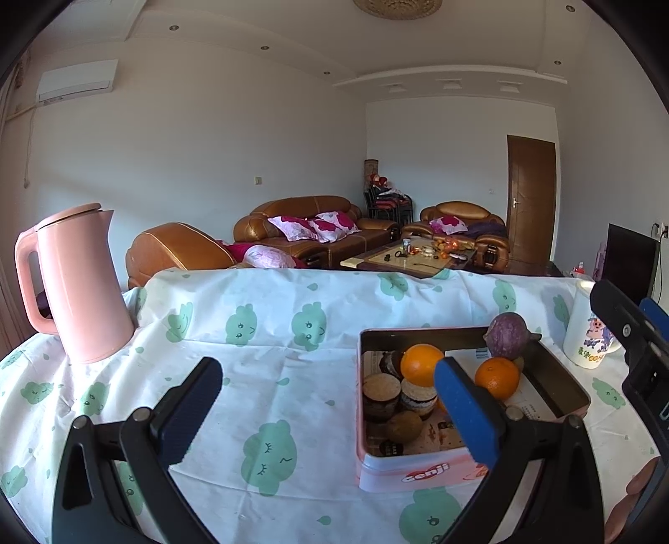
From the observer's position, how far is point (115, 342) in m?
0.275

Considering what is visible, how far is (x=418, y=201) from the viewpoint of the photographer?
411.1cm

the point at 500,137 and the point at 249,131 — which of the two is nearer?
the point at 249,131

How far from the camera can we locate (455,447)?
0.512 feet

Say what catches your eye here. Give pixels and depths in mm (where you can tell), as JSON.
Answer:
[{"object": "white tablecloth", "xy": [293, 356], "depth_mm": 286}, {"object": "pale pink kettle", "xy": [80, 285]}]

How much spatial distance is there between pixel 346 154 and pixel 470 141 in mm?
2151

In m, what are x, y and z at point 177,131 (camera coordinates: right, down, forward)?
(-1.428, -1.483, 1.806)

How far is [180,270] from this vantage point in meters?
0.380

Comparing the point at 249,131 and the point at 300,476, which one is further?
the point at 249,131

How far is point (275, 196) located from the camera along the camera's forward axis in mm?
2973

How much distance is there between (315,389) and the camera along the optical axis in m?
0.237

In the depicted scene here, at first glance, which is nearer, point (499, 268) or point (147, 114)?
point (147, 114)

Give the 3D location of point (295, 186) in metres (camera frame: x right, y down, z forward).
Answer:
(-0.422, -1.317, 3.199)

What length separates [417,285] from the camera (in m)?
0.340

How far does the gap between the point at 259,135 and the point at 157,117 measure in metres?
1.256

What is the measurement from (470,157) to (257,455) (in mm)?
4603

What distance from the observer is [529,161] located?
9.152ft

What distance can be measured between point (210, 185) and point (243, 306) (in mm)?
2437
